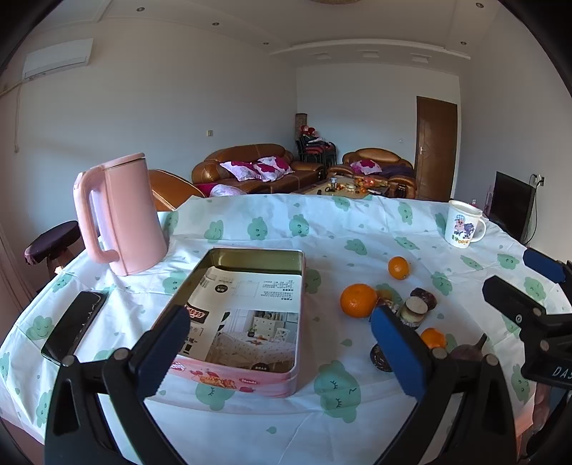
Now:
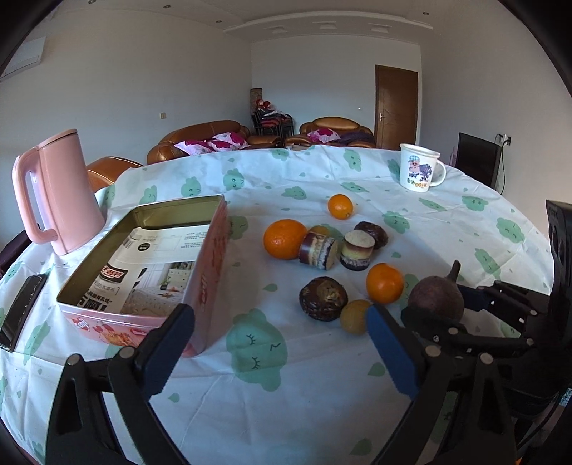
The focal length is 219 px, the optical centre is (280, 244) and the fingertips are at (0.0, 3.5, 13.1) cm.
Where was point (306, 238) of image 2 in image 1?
[377, 303]
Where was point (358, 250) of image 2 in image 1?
[414, 315]
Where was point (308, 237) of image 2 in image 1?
[379, 303]
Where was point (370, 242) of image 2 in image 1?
[424, 309]
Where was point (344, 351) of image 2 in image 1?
[400, 394]
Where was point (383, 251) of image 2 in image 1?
[431, 313]
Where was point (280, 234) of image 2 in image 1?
[357, 299]
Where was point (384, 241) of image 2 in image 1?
[434, 306]
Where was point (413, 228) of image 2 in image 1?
[454, 290]
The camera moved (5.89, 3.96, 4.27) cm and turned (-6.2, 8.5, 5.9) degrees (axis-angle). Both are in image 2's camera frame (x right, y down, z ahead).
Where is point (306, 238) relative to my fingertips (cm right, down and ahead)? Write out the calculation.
Same point in image 1: (377, 303)
Lens distortion: too large to triangulate
Estimated depth: about 21.0 cm
Right of the camera = (x - centre x) * depth / focal length = (306 - 280) * 21.0 / 219 = 2.5 cm
Down from the camera = (y - centre y) * depth / focal length = (238 - 244) * 21.0 / 219 = -0.6 cm
From the fingertips = (right, down, depth) - fingertips = (2.5, -0.6, 21.0) - (0.0, 3.5, 13.1) = (2.5, -4.1, 7.9) cm
Would the fingertips close on that exact spot? no
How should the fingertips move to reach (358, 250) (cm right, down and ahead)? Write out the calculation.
Same point in image 1: (414, 315)
Lens distortion: too large to triangulate
Estimated depth: about 20.4 cm
Right of the camera: about 7.6 cm
Down from the camera: about 0.6 cm
From the fingertips = (right, down, depth) - fingertips = (7.6, 0.6, 20.4) - (0.0, 3.5, 13.1) = (7.6, -2.9, 7.3) cm
Would the fingertips close on that exact spot? no
